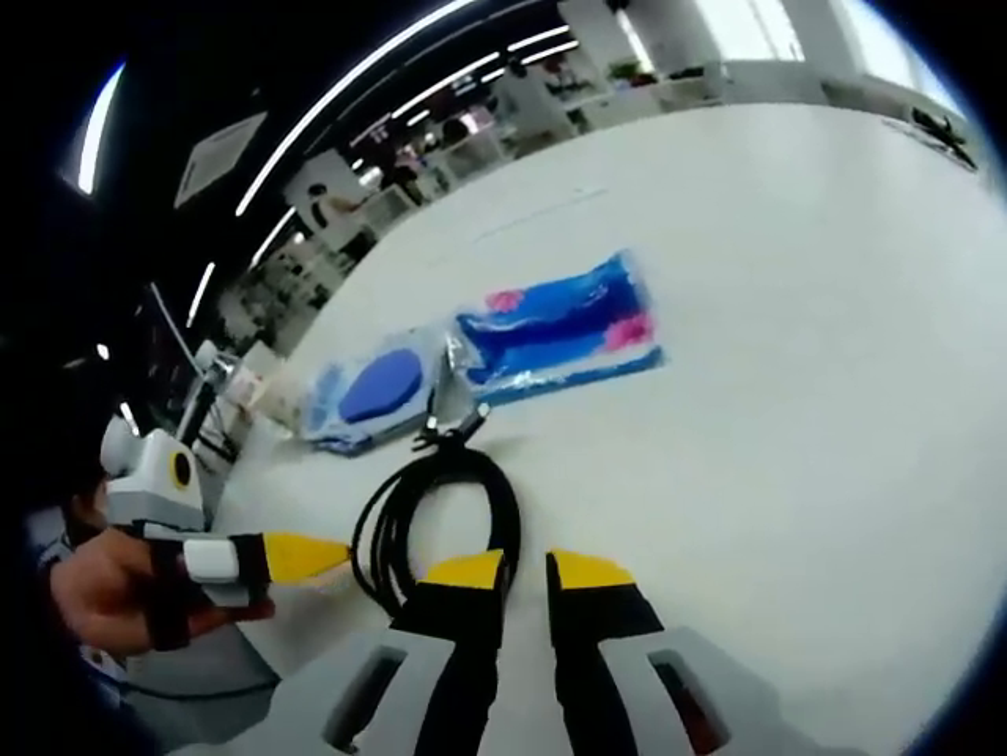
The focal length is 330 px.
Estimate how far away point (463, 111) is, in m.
2.183
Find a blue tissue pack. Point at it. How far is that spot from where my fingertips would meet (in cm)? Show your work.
Where the fingertips would meet: pixel (546, 528), depth ≈ 12.8 cm
Blue tissue pack: pixel (537, 339), depth ≈ 21.9 cm
Ahead = object depth - fingertip depth = 21.9 - 12.8 = 9.1 cm
Right of the fingertips ≈ 0.1 cm
Down from the fingertips ≈ -9.1 cm
Straight-line distance = √(ahead² + right² + down²) = √(9.1² + 0.1² + (-9.1)²) = 12.9 cm
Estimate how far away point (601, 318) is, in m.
0.203
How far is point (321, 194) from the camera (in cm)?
236.7
